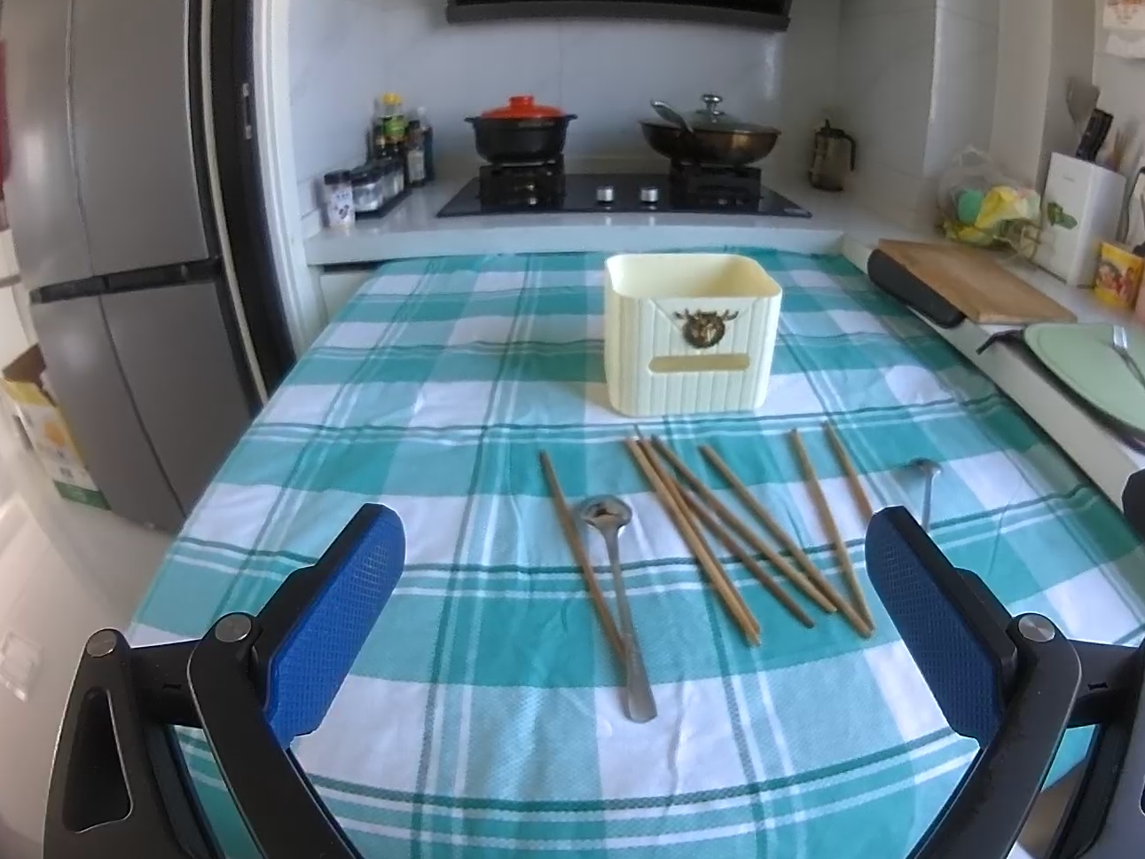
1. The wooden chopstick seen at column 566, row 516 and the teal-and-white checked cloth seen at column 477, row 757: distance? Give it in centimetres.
20.3cm
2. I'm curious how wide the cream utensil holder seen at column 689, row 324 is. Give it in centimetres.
16.1cm
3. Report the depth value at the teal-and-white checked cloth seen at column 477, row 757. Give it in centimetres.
22.8cm
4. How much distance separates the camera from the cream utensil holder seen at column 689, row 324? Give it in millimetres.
488mm
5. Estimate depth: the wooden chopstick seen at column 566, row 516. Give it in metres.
0.406m
